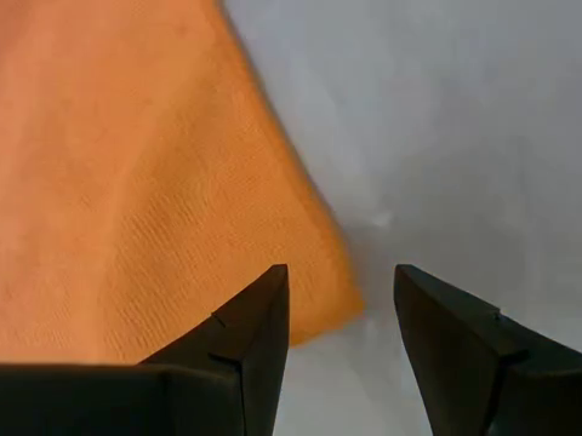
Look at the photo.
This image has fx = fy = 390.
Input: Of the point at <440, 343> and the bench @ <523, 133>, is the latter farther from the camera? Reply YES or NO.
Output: YES
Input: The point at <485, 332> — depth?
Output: Its depth is about 6.6 centimeters.
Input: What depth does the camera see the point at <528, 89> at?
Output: Somewhere near 11.2 centimeters.
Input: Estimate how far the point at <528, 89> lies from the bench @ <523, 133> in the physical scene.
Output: Just about 1.3 centimeters.
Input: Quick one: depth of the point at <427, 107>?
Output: That's 12.1 centimeters.
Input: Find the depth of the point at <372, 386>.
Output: About 13.1 centimeters.
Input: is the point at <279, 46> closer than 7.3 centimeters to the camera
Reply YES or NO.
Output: NO
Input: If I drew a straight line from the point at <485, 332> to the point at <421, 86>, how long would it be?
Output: Around 8.2 centimeters.
